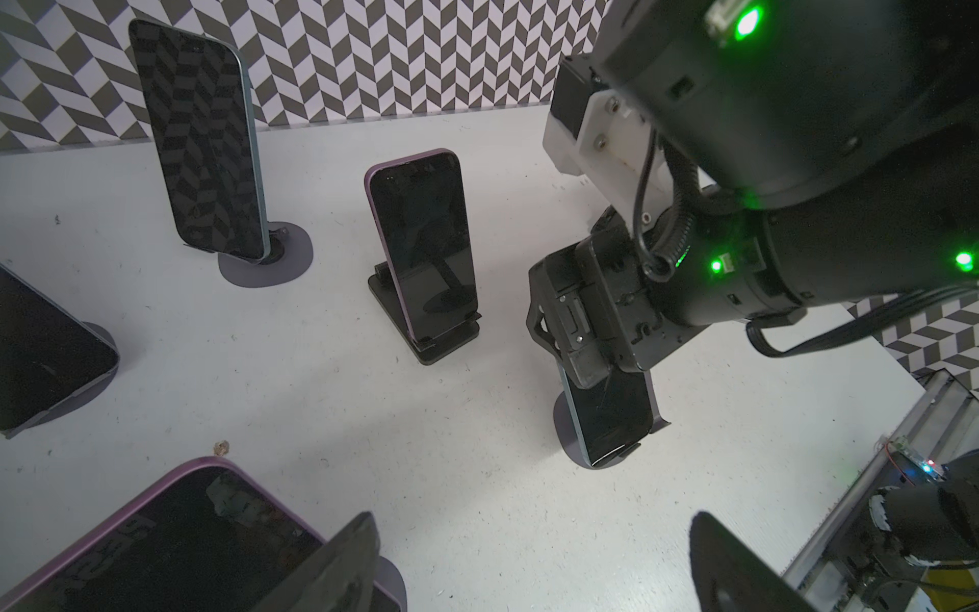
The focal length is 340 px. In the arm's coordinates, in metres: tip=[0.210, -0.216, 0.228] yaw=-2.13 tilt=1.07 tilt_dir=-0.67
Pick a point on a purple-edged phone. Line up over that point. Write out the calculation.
Purple-edged phone: at (202, 544)
Where the gripper would land: (465, 565)
Gap right in the picture ≈ -0.108 m
Gap up in the picture ≈ 0.001 m
Picture right, in the arm's axes = (cos(yaw), sin(yaw)) = (cos(-2.13), sin(-2.13)) = (-0.531, -0.848)
Picture up, in the arm's axes = (-sin(yaw), cos(yaw)) = (0.848, -0.531)
Move = gap right × picture right + gap up × picture up = -0.108 × (-0.531, -0.848) + 0.001 × (0.848, -0.531) = (0.058, 0.091) m
Goal = tip + move = (0.210, -0.216) + (0.058, 0.091) = (0.268, -0.125) m
Length of the move = √(0.058² + 0.091²) = 0.108 m
Lined up already (within 0.02 m)? 0.108 ≥ 0.02, so no
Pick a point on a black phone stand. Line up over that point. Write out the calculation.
Black phone stand: at (430, 351)
Where the gripper would land: (465, 565)
Gap right in the picture ≈ -0.050 m
Gap up in the picture ≈ 0.166 m
Picture right, in the arm's axes = (cos(yaw), sin(yaw)) = (cos(-2.13), sin(-2.13)) = (-0.531, -0.848)
Picture up, in the arm's axes = (-sin(yaw), cos(yaw)) = (0.848, -0.531)
Move = gap right × picture right + gap up × picture up = -0.050 × (-0.531, -0.848) + 0.166 × (0.848, -0.531) = (0.167, -0.046) m
Goal = tip + move = (0.210, -0.216) + (0.167, -0.046) = (0.377, -0.262) m
Length of the move = √(0.167² + (-0.046)²) = 0.173 m
Lined up already (within 0.02 m)? 0.173 ≥ 0.02, so no
